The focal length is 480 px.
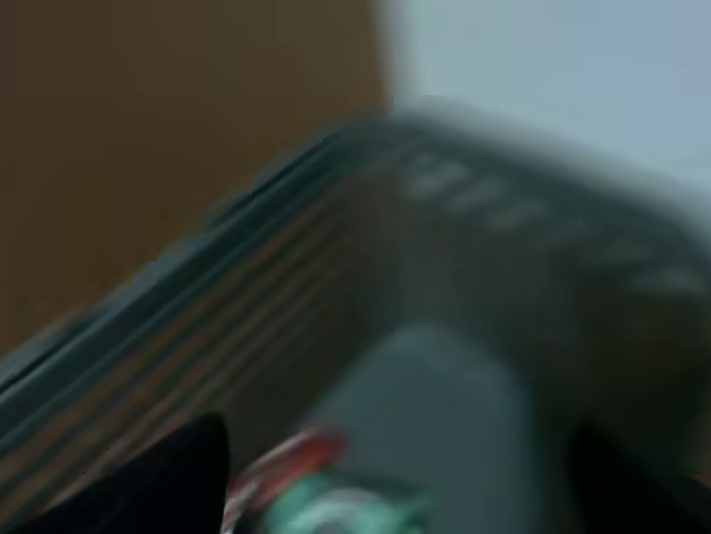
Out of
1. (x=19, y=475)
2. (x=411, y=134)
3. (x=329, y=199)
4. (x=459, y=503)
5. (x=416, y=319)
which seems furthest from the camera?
(x=416, y=319)

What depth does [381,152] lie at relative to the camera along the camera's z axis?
14.28 inches

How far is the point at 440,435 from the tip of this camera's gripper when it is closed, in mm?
391

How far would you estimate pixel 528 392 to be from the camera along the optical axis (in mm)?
455

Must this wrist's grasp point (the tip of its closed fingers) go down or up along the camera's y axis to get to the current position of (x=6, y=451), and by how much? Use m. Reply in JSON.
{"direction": "down", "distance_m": 0.060}

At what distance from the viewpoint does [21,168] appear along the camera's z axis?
342 mm

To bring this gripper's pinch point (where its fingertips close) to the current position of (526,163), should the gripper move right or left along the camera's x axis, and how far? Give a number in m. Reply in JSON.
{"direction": "right", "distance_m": 0.107}

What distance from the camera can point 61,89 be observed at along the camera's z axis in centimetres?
35.1

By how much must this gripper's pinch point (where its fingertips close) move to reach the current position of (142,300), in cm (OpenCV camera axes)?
(-12.9, -1.5, 19.4)

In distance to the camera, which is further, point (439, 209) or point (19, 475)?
point (439, 209)

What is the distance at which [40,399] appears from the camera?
0.861 feet

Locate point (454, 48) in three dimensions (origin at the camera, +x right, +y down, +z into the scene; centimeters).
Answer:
(10.9, -24.1, 52.1)

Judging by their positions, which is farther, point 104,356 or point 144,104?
point 144,104

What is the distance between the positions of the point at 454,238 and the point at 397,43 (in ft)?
1.023

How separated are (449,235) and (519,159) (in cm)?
8.7

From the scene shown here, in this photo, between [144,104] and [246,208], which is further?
[144,104]

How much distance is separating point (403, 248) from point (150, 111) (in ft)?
0.770

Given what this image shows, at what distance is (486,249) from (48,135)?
32.4 centimetres

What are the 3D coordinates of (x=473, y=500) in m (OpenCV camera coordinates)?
(0.104, 0.205, 0.412)

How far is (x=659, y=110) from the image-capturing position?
1.345 ft

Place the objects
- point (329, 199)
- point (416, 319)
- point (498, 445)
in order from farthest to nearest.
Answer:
1. point (416, 319)
2. point (498, 445)
3. point (329, 199)

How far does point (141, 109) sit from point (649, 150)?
455 mm

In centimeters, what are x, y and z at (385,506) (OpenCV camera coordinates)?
(2.7, 20.7, 41.3)

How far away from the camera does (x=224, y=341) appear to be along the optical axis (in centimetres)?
34.9

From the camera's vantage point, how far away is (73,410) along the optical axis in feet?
0.913

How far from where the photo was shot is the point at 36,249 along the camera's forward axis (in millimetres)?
373

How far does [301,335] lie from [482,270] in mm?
163
